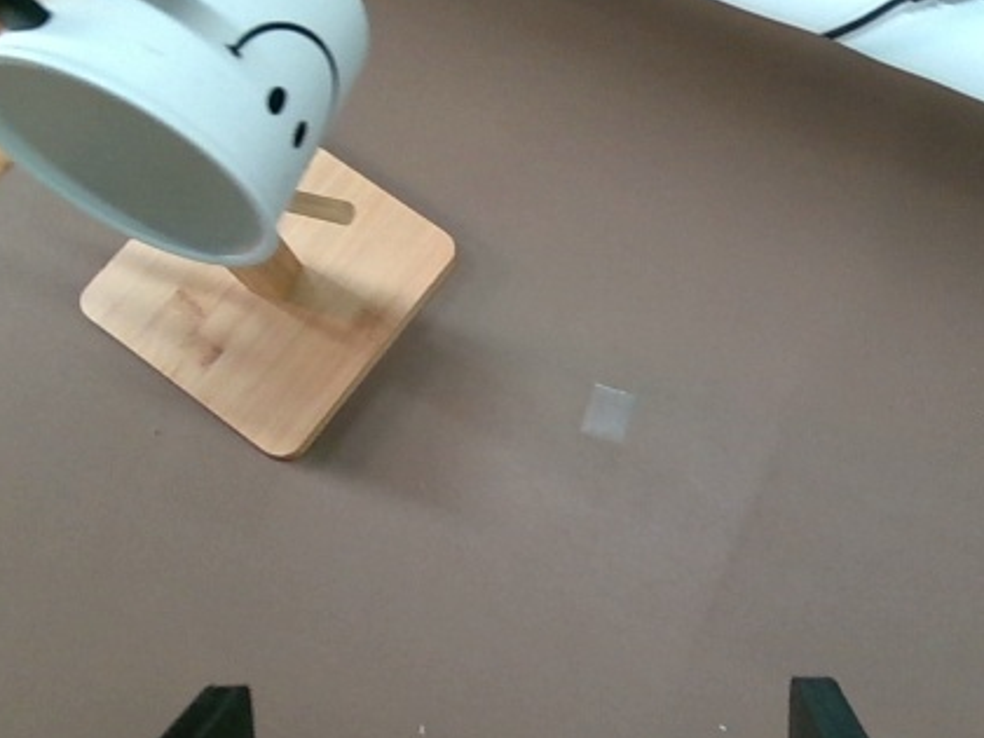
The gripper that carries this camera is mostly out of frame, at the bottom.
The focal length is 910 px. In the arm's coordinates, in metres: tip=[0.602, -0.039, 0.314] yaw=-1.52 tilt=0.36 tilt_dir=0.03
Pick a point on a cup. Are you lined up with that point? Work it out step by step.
Cup: pixel (153, 69)
Going straight down, the gripper lands at: (565, 641)
Error right in the picture ≈ -0.099 m
Error up in the picture ≈ 0.154 m
Picture right, in the arm's axes = (cos(yaw), sin(yaw)) = (cos(-1.52), sin(-1.52)) = (0.051, -0.999)
Picture up, in the arm's axes = (-sin(yaw), cos(yaw)) = (0.999, 0.051)
Move = error right × picture right + error up × picture up = -0.099 × (0.051, -0.999) + 0.154 × (0.999, 0.051) = (0.149, 0.107) m
Target = tip + move = (0.602, -0.039) + (0.149, 0.107) = (0.751, 0.068) m
Distance to move = √(0.149² + 0.107²) = 0.183 m
Lined up (within 0.02 m)? 0.183 ≥ 0.02, so no
